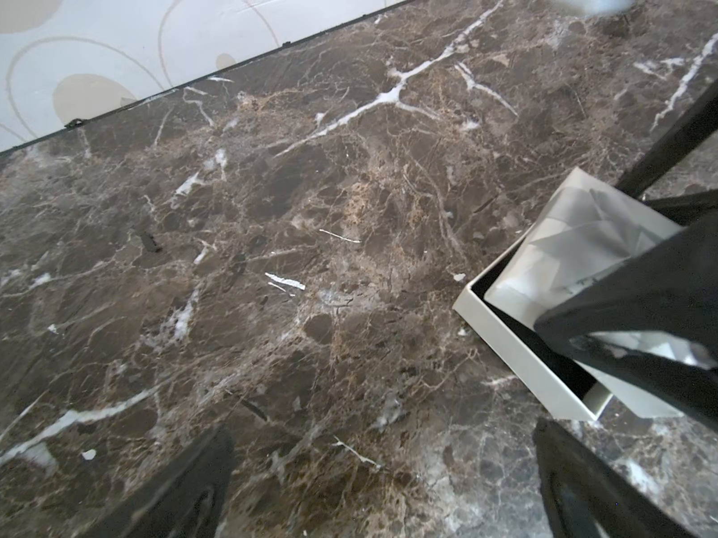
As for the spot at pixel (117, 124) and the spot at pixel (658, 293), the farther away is the spot at pixel (117, 124).
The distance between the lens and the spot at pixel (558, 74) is 235 mm.
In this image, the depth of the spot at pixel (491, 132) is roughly 217 mm.
